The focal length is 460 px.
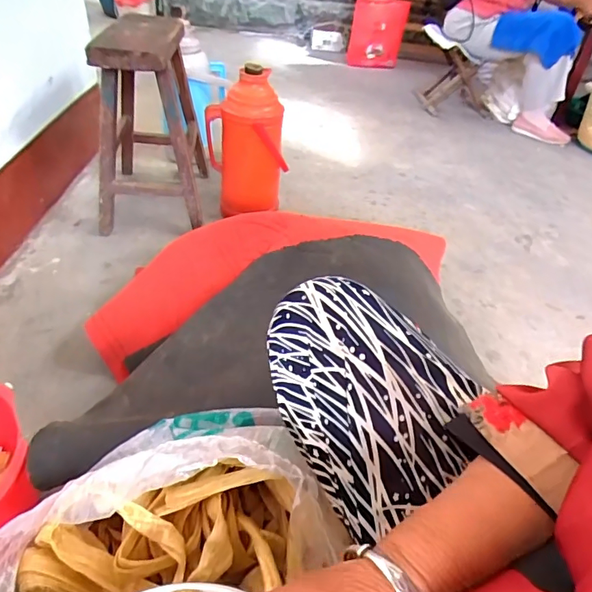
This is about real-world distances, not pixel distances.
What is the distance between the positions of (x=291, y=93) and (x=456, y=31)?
2.568 ft

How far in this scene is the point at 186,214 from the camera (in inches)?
47.70

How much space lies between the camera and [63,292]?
40.00 inches

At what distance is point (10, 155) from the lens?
1.07 m

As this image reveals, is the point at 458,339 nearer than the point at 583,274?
Yes

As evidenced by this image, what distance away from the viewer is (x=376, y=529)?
348 mm

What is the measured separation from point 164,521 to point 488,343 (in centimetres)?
81.7

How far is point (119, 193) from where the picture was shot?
1.09 m

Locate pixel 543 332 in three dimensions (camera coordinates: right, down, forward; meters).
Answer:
(0.586, 0.088, 1.088)

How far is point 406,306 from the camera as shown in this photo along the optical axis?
0.78 metres

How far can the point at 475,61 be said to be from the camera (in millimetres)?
2125

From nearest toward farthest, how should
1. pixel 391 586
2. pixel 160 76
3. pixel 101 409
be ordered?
pixel 391 586 → pixel 101 409 → pixel 160 76

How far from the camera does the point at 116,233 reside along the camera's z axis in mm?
1213

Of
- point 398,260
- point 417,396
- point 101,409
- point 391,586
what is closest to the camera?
point 391,586

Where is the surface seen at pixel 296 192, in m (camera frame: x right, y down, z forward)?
(0.000, -0.313, 1.392)

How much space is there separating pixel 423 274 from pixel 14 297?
2.805ft

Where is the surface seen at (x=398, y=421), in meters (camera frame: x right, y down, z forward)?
(0.078, 0.096, 0.349)

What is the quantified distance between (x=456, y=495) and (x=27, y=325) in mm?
916

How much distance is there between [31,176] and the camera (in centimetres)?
114.6

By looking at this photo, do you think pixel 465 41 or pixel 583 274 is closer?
pixel 583 274

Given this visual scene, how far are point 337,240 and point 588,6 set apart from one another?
2.24 m

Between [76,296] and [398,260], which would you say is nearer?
[398,260]

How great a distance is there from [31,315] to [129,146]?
0.60 meters
